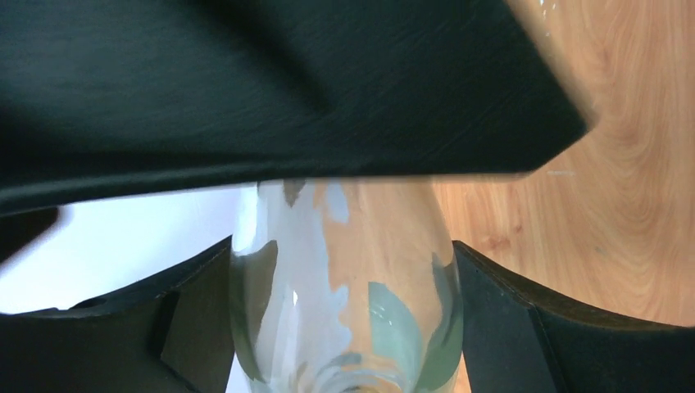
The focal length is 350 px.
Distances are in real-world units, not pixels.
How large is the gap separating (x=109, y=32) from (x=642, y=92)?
0.914ft

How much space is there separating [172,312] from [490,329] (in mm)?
85

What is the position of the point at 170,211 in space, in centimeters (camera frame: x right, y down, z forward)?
(-31.8, 2.0, 61.3)

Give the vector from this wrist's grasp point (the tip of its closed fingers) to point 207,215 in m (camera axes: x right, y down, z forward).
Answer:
(-0.264, 0.010, 0.491)

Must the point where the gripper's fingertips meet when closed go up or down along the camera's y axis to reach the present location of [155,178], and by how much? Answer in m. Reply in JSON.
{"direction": "up", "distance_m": 0.021}

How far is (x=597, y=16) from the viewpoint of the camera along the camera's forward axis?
23.3 centimetres

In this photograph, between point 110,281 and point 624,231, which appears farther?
point 110,281

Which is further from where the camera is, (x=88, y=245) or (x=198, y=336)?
(x=88, y=245)

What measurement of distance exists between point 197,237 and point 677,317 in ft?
2.082

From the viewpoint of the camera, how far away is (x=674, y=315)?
8.82 inches

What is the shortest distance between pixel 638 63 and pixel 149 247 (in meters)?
0.667

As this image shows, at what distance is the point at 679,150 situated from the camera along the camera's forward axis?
207 millimetres

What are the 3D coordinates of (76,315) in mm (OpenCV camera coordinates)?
(-48, 20, 61)

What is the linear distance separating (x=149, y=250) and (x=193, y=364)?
0.589 m

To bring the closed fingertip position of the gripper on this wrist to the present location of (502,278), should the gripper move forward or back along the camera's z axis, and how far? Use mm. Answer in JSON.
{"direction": "back", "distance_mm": 51}

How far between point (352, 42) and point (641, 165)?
0.261 m

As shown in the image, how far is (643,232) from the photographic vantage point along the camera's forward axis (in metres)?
0.231

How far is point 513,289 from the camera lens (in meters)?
0.090

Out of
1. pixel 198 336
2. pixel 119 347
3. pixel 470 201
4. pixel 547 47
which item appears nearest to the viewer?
pixel 119 347

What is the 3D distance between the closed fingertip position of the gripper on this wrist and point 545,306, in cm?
8.4

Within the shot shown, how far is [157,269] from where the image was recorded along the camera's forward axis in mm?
603

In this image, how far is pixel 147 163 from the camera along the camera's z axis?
0.046 metres

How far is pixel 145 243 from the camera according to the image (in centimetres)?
59.3

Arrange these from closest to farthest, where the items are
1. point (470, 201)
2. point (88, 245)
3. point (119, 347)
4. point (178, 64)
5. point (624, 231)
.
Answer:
point (178, 64), point (119, 347), point (624, 231), point (470, 201), point (88, 245)

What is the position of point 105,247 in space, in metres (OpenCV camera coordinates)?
(-0.402, 0.077, 0.566)

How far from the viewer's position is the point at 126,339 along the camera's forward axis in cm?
6.6
